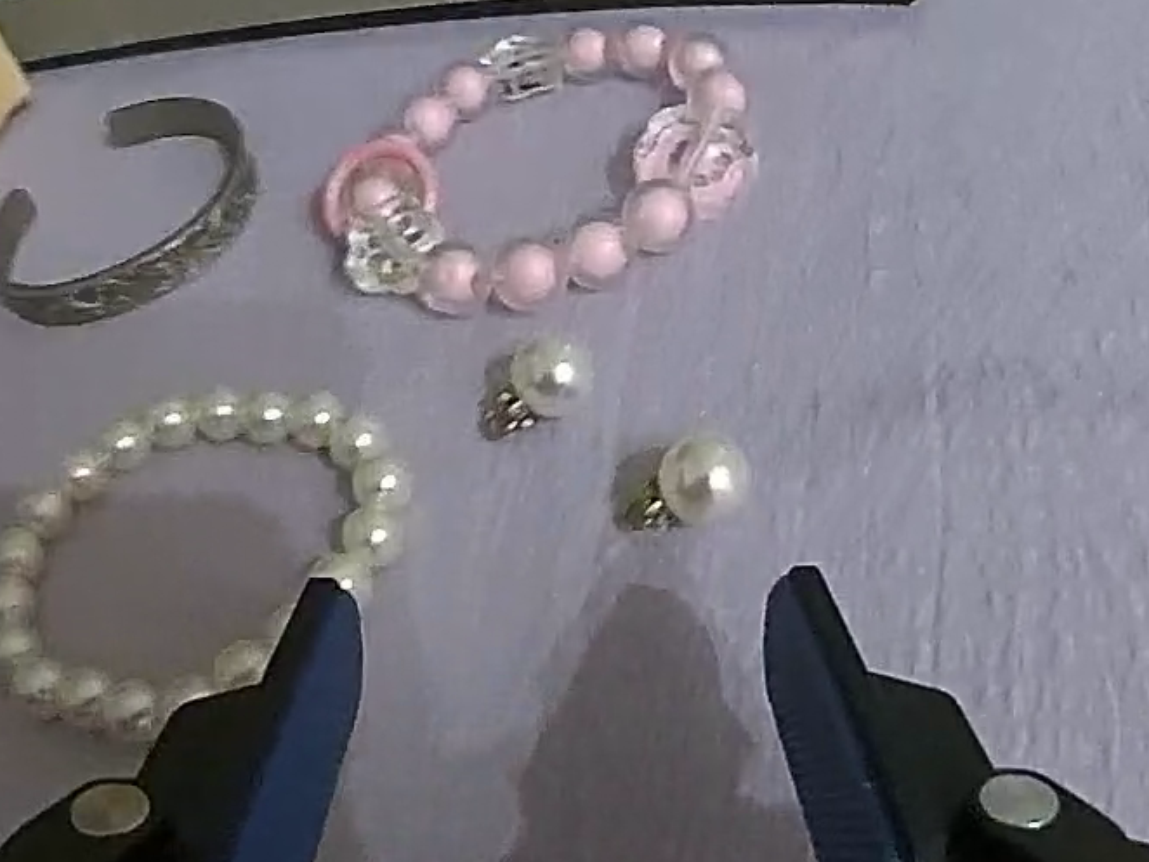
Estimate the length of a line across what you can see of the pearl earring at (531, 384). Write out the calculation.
Real span ≈ 1.9 cm
Edges: (483, 409), (587, 357)
Span in pixels = √((587 − 483)² + (409 − 357)²) = 116 px
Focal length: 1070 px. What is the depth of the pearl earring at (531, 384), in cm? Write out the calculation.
Distance = focal length × real span ÷ span in pixels = 1070 × 1.9 ÷ 116 = 17.5 cm
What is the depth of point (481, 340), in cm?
18.5
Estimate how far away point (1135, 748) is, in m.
0.118
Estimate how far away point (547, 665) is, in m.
0.142
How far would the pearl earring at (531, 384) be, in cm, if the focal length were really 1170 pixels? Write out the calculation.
Distance = focal length × real span ÷ span in pixels = 1170 × 1.9 ÷ 116 = 19.2 cm
